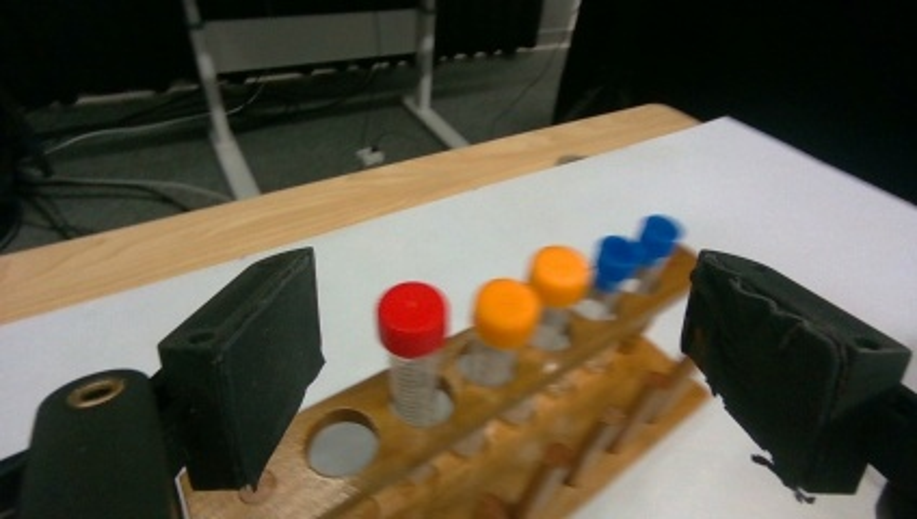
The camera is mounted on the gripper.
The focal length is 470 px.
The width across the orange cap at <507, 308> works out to two centimetres.
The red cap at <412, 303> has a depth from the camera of thirteen centimetres.
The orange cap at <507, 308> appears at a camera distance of fourteen centimetres.
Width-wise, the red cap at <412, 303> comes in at two centimetres.
